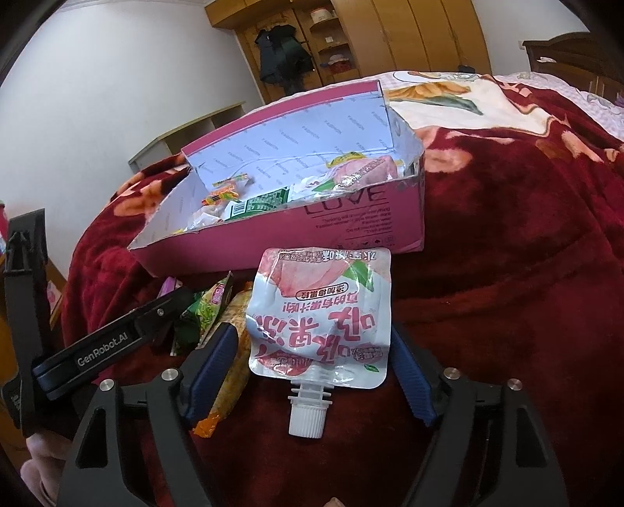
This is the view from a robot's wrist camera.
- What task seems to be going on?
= Moving snacks into or out of a box
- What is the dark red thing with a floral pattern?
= It is a blanket spread over the bed.
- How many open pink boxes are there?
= There is one open pink box.
- Given the spot at (356,115) and the pink-and-white spouted jelly pouch at (319,316), return the one farther from the camera.
= spot at (356,115)
